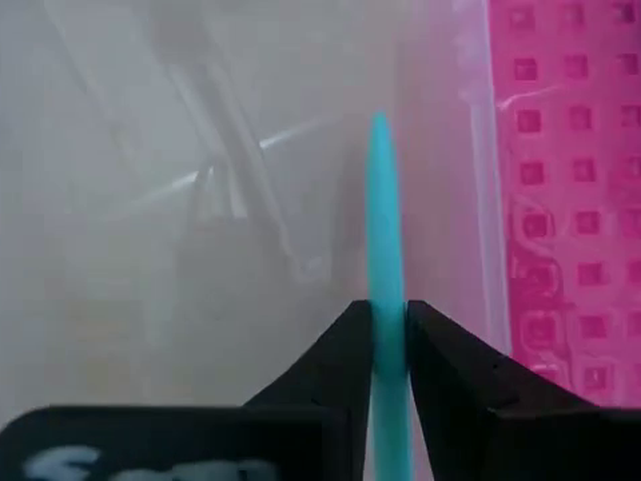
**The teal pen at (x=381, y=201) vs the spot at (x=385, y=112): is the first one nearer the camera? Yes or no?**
yes

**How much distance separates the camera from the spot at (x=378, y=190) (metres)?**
0.105m

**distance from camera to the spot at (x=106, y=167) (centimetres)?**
11.5cm

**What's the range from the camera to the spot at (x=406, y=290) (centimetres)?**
12.1cm

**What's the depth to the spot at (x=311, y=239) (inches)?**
4.9in

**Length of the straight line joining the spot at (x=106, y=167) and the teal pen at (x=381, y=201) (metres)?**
0.072m

